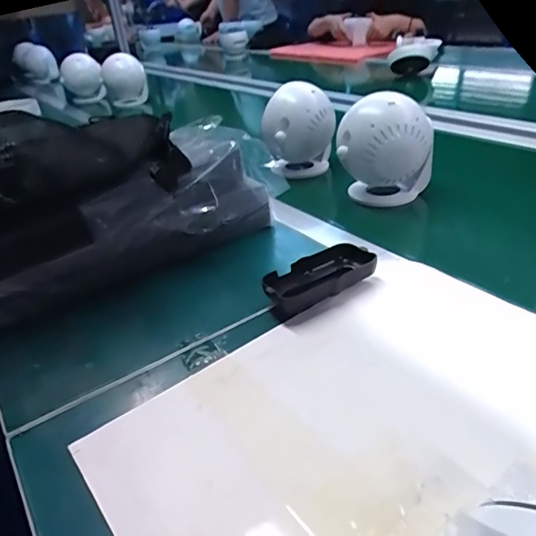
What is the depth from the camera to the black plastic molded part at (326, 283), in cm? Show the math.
Edges: (272, 301), (372, 252)
True size across the view ≈ 10.7 cm
Apparent size = √((372 - 272)² + (301 - 252)²) = 111 px
Focal length ≈ 480 px
Distance from the camera = focal length × true size / apparent size = 480 × 10.7 / 111 = 46.3 cm
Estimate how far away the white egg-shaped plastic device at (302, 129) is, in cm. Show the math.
Edges: (298, 81), (298, 179)
True size across the view ≈ 14.9 cm
Apparent size = 179 - 81 = 98 px
Distance from the camera = focal length × true size / apparent size = 480 × 14.9 / 98 = 73.0 cm
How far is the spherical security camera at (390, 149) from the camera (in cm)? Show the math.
Edges: (387, 90), (387, 207)
True size across the view ≈ 14.8 cm
Apparent size = 207 - 90 = 117 px
Distance from the camera = focal length × true size / apparent size = 480 × 14.8 / 117 = 60.7 cm
